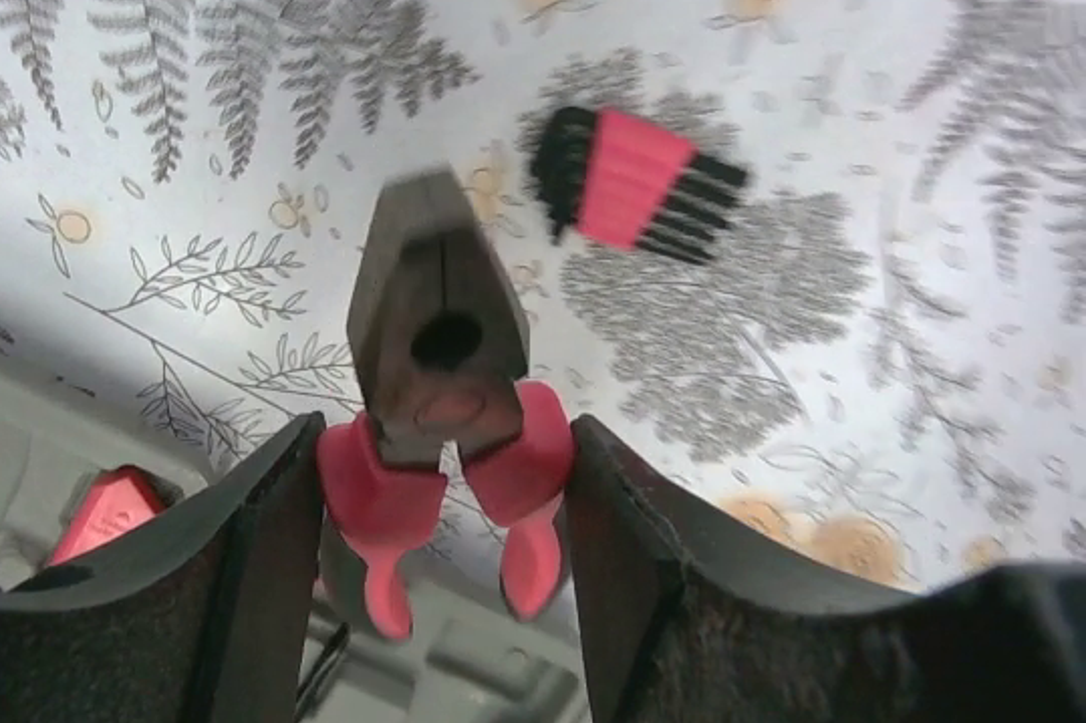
The physical width of the pink bit holder comes out to 3.5 centimeters.
Between the pink bit holder and the pliers, the more distant from the lens is the pink bit holder.
The true length of the pink bit holder, not its pixel size, is 6.2 centimeters.
The distance from the pink bit holder at (633, 184) to the pliers at (438, 329) is 13.0 centimeters.
